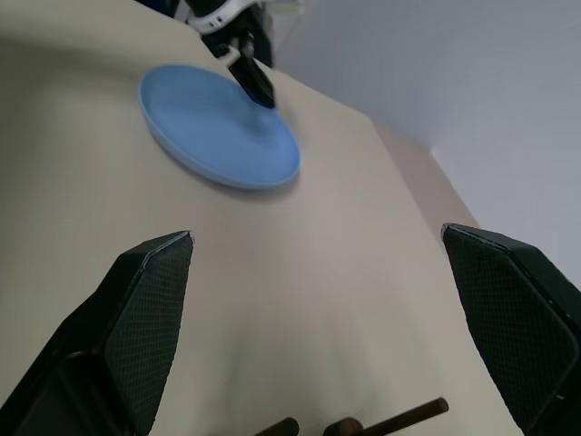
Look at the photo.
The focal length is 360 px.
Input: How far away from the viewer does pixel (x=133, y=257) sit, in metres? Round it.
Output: 0.07m
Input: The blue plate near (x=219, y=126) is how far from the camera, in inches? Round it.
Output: 16in
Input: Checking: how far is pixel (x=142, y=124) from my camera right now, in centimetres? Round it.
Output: 35cm
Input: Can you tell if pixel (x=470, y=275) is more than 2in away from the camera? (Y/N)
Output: Y
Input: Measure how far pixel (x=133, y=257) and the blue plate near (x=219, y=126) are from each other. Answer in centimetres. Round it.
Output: 36cm
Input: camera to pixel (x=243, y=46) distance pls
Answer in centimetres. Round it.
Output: 36cm
